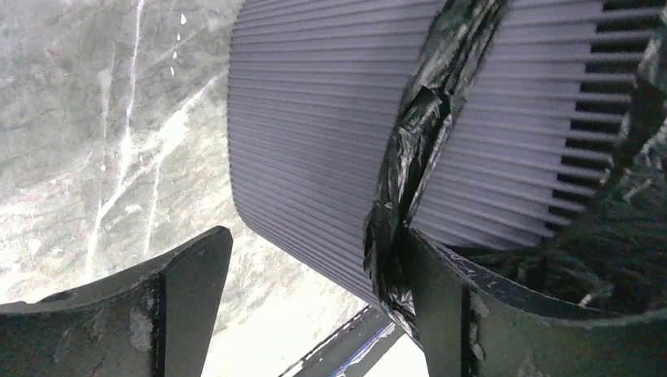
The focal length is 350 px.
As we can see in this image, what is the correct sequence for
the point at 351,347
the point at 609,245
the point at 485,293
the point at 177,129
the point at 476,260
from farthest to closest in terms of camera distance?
the point at 351,347 → the point at 177,129 → the point at 476,260 → the point at 609,245 → the point at 485,293

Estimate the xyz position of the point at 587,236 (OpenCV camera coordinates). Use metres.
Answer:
(0.075, 0.014, 0.104)

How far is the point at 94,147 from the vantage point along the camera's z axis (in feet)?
0.60

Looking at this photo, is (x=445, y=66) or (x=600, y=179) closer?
(x=600, y=179)

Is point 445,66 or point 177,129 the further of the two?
point 177,129

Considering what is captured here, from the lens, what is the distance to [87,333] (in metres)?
0.06

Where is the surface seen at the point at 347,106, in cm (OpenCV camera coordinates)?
(0.7, -3.9, 16.8)

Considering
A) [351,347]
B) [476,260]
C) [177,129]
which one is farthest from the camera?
[351,347]

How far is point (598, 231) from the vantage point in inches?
4.00

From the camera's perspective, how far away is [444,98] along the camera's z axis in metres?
0.13

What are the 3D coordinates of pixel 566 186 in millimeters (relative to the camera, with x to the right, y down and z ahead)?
(71, -1, 107)

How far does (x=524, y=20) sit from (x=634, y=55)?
0.03 m

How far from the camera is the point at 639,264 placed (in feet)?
0.31

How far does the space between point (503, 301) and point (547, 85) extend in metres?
0.07

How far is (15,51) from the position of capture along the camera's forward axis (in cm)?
15.3

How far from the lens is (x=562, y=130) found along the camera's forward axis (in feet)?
0.35

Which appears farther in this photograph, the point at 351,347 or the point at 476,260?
the point at 351,347

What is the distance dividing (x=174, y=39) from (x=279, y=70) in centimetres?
6.4

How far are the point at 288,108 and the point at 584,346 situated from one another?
172 mm

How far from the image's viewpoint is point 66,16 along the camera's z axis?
163mm

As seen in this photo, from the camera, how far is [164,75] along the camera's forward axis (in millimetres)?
203

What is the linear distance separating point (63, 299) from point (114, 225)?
0.478 feet

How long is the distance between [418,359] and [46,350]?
0.70m
